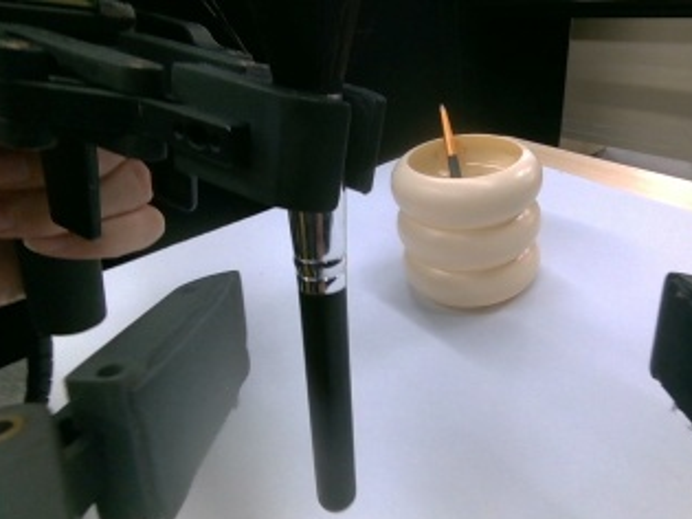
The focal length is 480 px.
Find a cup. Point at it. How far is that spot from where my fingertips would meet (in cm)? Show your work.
Where the fingertips would meet: at (445, 291), depth ≈ 11.2 cm
Cup: at (469, 214), depth ≈ 29.1 cm
Forward = object depth - fingertip depth = 29.1 - 11.2 = 17.9 cm
Right of the fingertips ≈ 2.8 cm
Down from the fingertips ≈ -3.6 cm
Total distance = sqrt(forward^2 + right^2 + down^2) = sqrt(17.9^2 + 2.8^2 + (-3.6)^2) = 18.5 cm
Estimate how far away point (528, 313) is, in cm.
32.9
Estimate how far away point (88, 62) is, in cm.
9.8
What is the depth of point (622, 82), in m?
1.497
